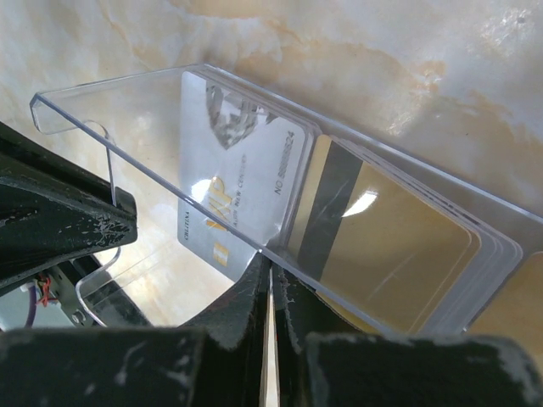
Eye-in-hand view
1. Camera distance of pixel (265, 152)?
~5.0 in
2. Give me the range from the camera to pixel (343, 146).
~4.5 in
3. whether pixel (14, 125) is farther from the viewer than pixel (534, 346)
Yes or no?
Yes
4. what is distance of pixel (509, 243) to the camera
~3.9 in
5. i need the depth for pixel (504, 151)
~3.6 in
